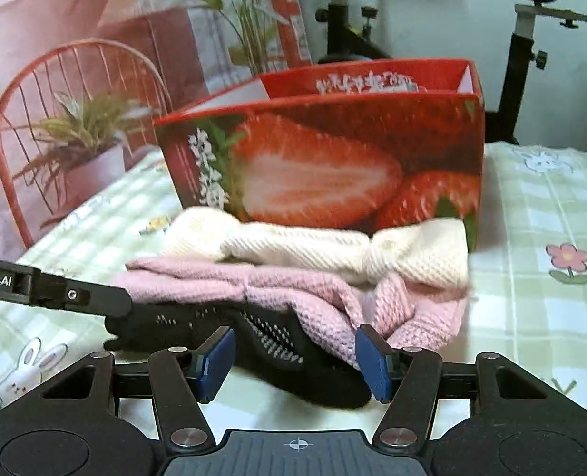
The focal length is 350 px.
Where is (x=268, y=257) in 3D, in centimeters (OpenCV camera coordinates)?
(-1.9, 1.5, 27.2)

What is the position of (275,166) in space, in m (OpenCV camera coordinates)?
(-0.015, -0.061, 0.301)

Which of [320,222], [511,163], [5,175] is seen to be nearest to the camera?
[320,222]

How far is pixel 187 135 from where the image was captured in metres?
0.325

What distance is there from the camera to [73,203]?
63.4 centimetres

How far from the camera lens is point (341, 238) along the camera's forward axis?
26.9 cm

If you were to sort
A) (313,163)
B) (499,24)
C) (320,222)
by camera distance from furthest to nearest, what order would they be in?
(499,24) → (320,222) → (313,163)

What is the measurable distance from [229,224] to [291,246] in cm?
9.1

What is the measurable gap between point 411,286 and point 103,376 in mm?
183

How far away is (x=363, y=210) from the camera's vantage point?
0.947 feet

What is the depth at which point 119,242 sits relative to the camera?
41.4cm

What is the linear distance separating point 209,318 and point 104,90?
2.095 feet

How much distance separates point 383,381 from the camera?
91 millimetres

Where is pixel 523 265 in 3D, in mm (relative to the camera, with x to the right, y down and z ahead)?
(182, 20, 238)

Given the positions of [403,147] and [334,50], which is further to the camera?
[334,50]

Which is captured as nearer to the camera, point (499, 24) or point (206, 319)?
point (206, 319)

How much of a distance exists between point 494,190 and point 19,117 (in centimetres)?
77.7

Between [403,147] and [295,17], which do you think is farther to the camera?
[295,17]

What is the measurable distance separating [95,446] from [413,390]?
67 mm

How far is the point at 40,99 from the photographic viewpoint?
0.520 m

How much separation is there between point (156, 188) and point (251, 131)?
311mm

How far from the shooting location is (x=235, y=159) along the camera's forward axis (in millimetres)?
316

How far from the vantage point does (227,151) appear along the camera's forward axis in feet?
1.033
